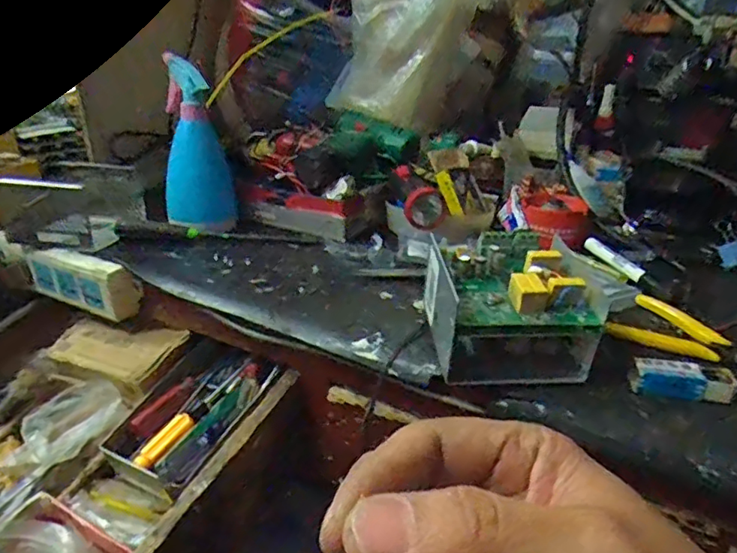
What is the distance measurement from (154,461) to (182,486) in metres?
0.045

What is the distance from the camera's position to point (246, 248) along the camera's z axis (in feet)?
2.130

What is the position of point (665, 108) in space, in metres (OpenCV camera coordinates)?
(0.471, -0.266, 0.896)

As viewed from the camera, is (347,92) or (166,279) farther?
(347,92)

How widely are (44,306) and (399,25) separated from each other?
0.574 m

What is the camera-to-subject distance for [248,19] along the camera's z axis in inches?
35.23

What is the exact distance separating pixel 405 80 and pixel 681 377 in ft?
1.779

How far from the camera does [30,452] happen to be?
51.9 centimetres

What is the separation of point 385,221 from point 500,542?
0.574 meters

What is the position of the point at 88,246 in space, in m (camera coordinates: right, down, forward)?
(-0.312, -0.034, 0.631)

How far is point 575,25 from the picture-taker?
91.1 centimetres

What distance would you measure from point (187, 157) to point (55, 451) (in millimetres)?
339

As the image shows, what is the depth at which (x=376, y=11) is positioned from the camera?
78.8 cm

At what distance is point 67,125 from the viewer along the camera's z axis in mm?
859

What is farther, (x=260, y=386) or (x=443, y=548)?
(x=260, y=386)

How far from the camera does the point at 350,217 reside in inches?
26.12

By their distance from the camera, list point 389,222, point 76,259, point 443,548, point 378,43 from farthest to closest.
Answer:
1. point 378,43
2. point 389,222
3. point 76,259
4. point 443,548

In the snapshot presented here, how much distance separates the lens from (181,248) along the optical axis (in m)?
0.648

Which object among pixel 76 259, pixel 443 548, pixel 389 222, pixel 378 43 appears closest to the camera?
pixel 443 548

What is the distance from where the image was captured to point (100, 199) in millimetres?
703

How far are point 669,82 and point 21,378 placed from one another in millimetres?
937

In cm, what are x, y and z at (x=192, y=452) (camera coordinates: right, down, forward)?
(-15.4, 15.4, 49.5)
